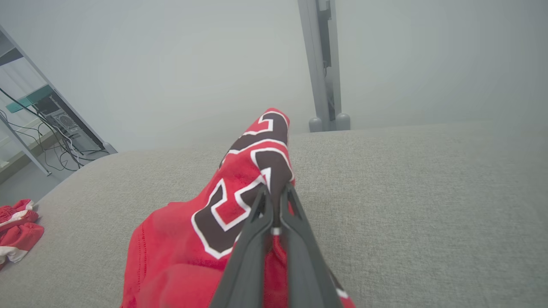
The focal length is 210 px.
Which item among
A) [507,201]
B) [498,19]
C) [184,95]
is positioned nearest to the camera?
[507,201]

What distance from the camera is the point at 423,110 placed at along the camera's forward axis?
512 mm

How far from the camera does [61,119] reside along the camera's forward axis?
4.138ft

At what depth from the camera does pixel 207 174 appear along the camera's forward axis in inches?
12.33

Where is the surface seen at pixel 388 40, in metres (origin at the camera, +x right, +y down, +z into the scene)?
(0.241, -0.274, 0.435)

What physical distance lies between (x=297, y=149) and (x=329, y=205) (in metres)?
0.116

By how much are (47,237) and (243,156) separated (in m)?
0.400

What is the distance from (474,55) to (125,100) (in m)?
0.978

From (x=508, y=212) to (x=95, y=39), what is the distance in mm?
925

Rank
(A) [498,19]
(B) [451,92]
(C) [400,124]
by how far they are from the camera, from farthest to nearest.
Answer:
(C) [400,124] → (B) [451,92] → (A) [498,19]

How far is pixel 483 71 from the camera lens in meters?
0.422

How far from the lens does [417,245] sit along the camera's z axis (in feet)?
0.536

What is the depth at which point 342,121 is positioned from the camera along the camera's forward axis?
0.583 meters

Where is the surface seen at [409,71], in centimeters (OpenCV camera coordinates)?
(30.4, -22.2, 46.3)

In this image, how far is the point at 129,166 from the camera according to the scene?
1.375 feet

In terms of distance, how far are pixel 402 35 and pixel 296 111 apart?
287mm

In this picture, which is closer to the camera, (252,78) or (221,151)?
(221,151)

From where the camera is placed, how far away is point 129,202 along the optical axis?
0.310 m

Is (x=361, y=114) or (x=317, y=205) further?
(x=361, y=114)

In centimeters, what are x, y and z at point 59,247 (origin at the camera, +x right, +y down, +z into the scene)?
(-29.7, 10.6, 28.1)

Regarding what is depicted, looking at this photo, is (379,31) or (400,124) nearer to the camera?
(379,31)

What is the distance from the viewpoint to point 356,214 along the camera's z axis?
0.646 ft

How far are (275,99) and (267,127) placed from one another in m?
0.504
